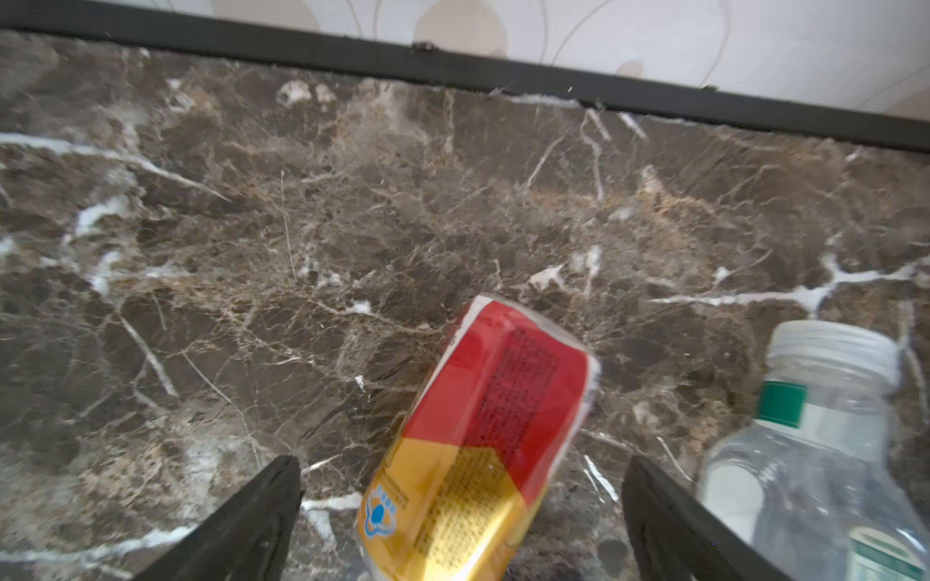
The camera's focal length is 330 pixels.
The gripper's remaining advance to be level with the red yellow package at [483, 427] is 1.5 centimetres.
